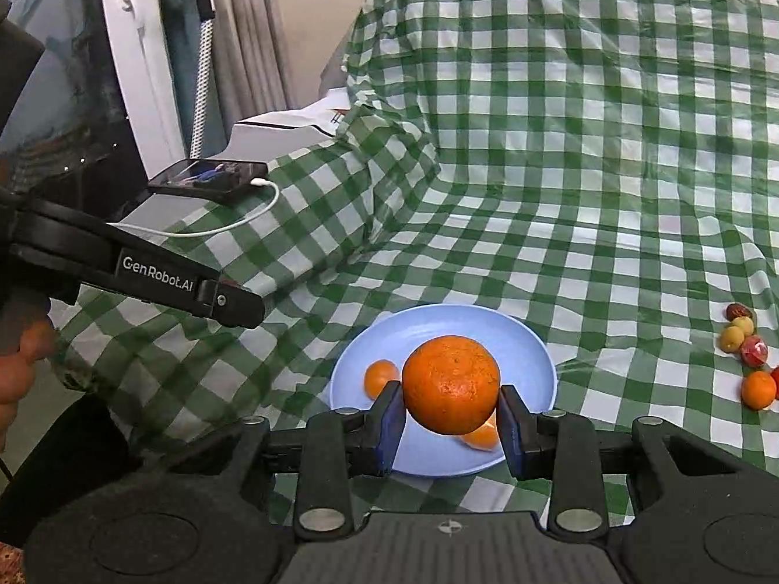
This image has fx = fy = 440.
> Please work out how wide the round orange is.
Roughly 3.0 cm
> i need the depth for the round orange
Roughly 12.4 cm
